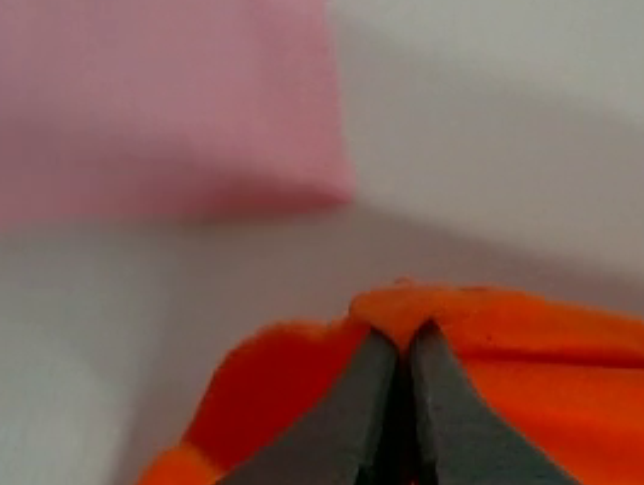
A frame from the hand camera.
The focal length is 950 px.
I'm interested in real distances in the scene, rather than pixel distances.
Measured point to point, the point at (231, 197) and the point at (555, 98) are 11.4 centimetres apart.
The image puts the point at (613, 64) at a depth of 31.9 centimetres.
The camera's distance to the point at (207, 73) comes out to 28.3 centimetres.
Relative to the camera, the point at (412, 250) sits at a depth of 30.2 centimetres.
The point at (231, 197) has a depth from the camera of 28.9 centimetres.
